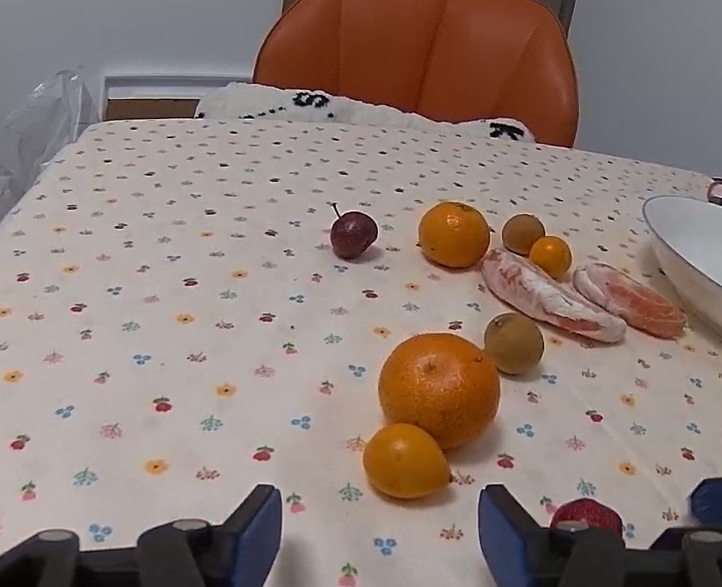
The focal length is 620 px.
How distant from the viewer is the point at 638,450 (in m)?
0.23

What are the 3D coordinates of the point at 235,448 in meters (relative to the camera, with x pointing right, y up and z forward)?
(-0.044, -0.053, 0.208)

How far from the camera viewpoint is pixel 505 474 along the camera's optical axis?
0.21 metres

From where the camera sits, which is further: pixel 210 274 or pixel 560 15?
pixel 560 15

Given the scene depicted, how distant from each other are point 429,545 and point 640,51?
65.23 inches

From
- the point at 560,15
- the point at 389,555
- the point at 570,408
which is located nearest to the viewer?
the point at 389,555

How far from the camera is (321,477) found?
20.2cm

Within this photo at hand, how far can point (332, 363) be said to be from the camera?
0.26 m

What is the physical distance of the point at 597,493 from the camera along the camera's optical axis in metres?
0.21

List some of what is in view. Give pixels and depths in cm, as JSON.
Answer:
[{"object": "flowered tablecloth", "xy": [126, 313], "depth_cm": 26.8}, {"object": "orange chair", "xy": [423, 49], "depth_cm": 90.8}, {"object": "brown-green fruit", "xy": [514, 342], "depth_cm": 26.1}, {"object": "dark plum", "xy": [353, 235], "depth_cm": 33.2}]

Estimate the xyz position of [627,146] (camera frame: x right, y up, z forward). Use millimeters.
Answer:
(719, 414, 1544)

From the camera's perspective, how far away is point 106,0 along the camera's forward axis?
4.834 ft

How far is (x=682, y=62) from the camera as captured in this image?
1.31 m

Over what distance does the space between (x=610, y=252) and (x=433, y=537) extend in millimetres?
292

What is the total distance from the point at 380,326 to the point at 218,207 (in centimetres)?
14.9

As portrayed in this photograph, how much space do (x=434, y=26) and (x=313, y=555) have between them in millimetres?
889

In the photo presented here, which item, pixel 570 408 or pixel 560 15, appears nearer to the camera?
pixel 570 408

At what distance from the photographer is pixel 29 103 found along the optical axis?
132.6 centimetres
